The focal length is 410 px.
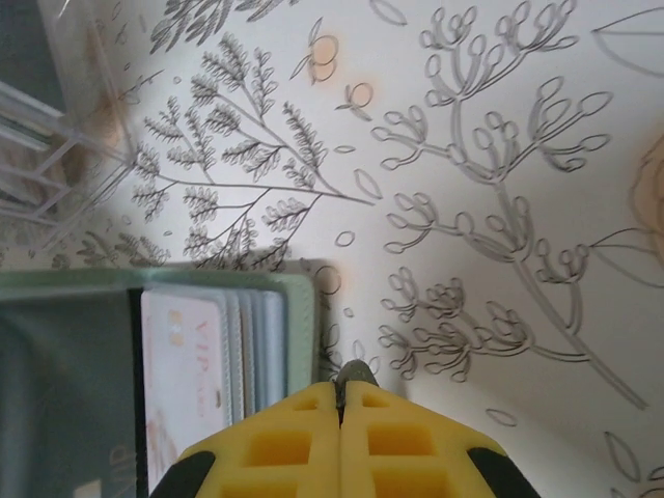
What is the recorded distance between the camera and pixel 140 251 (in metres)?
0.173

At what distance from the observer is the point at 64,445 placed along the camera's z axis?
137 mm

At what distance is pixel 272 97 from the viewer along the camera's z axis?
0.133m

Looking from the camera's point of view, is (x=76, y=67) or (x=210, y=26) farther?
(x=76, y=67)

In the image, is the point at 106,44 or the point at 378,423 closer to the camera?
the point at 378,423

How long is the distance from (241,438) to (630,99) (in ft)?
0.331

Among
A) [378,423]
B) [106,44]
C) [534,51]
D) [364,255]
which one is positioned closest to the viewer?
[378,423]

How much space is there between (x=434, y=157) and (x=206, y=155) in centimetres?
8.7

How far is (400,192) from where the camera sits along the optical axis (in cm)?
11.0

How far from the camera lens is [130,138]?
17.5cm

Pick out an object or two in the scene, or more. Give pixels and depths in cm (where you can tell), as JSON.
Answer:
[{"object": "pale card marked VIP", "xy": [192, 363], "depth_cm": 12.8}, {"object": "clear plastic stand", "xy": [62, 114]}]

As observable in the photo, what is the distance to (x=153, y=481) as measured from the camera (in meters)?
0.154

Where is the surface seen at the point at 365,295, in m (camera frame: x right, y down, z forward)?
(0.009, 0.013, 0.117)

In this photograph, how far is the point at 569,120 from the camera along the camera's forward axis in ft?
0.293

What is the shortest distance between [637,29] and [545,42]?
0.017 m

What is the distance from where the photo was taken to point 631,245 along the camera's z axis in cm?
8.4

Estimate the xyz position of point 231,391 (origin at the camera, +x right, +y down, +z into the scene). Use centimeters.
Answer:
(-3.0, 4.2, 11.8)

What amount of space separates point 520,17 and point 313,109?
0.196ft
